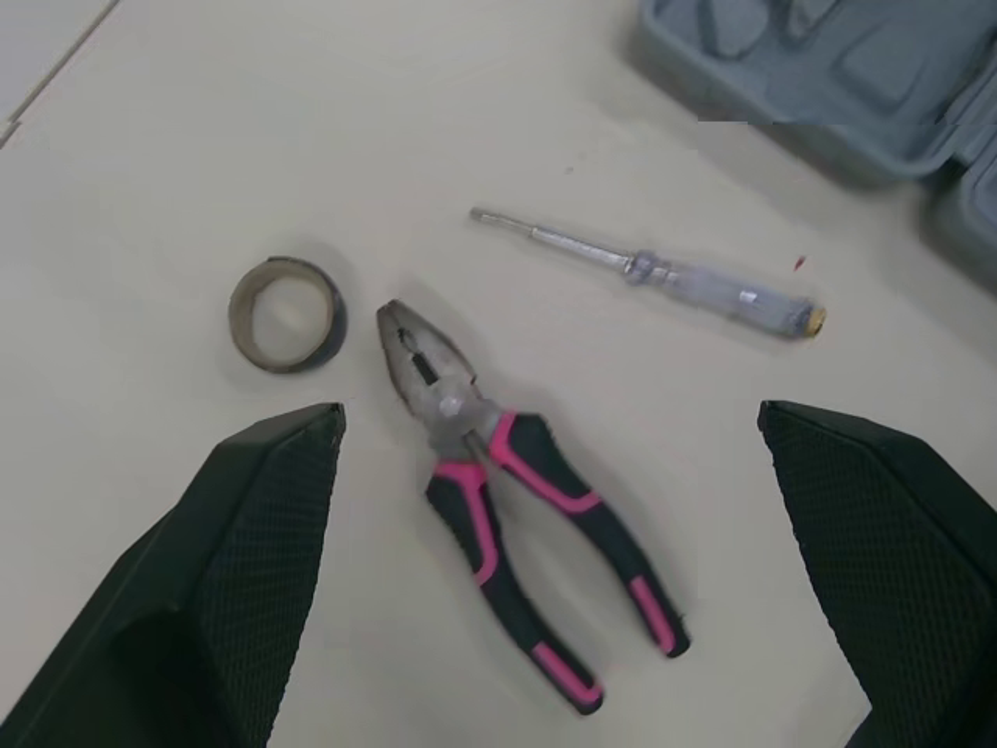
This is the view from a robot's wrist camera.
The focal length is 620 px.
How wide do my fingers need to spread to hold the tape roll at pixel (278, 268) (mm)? I'd put it at 40 mm.
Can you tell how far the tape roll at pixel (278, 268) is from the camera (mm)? 218 mm or so.
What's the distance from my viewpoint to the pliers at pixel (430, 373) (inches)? 8.1 in from the camera.
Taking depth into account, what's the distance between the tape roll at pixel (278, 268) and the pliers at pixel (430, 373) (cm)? About 6.8 cm.
